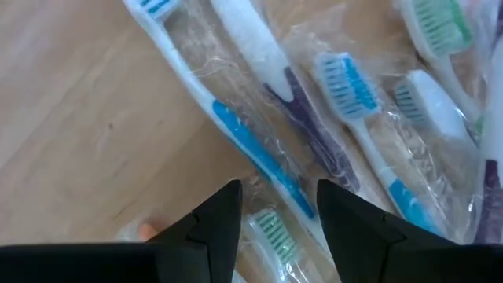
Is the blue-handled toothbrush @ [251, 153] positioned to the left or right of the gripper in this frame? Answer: left
